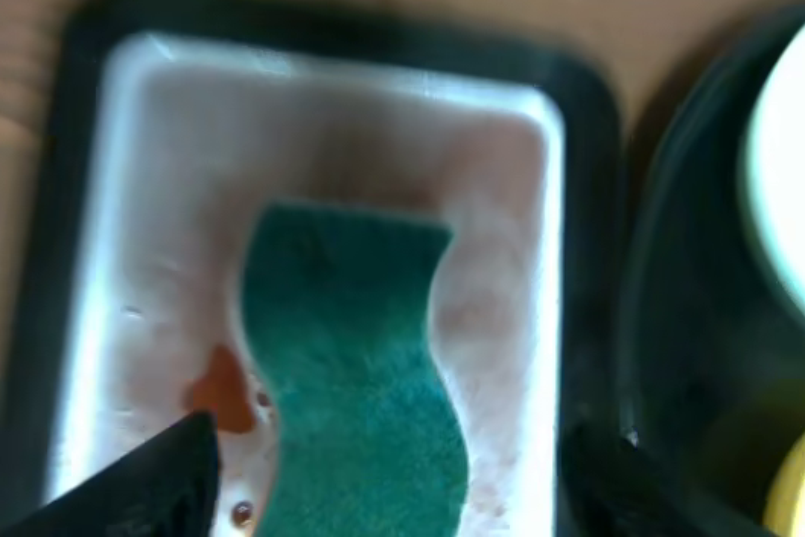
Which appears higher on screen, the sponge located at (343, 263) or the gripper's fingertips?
The sponge located at (343, 263) is higher in the 2D image.

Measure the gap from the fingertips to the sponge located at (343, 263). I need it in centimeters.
Distance is 10.1 cm.

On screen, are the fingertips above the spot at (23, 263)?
No.

